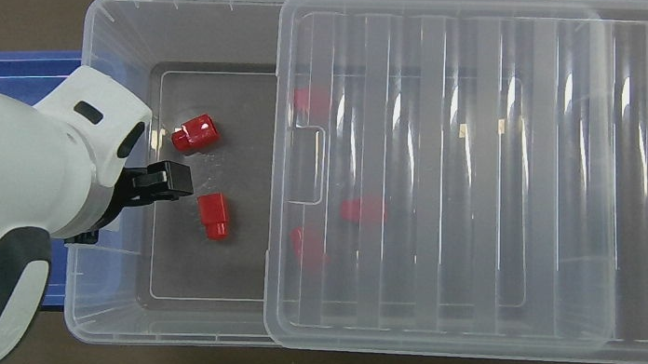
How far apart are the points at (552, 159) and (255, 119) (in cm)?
39.2
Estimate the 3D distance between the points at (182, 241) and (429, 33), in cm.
41.7
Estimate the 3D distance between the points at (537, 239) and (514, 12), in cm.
25.0
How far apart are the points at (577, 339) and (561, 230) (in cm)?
11.3
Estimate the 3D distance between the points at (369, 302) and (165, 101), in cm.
41.3
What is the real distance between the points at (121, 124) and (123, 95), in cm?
2.4
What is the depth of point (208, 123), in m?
0.834
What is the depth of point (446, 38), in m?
0.697
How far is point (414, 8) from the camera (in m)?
0.703
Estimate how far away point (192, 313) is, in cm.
84.0
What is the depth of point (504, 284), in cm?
66.4
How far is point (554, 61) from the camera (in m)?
0.693
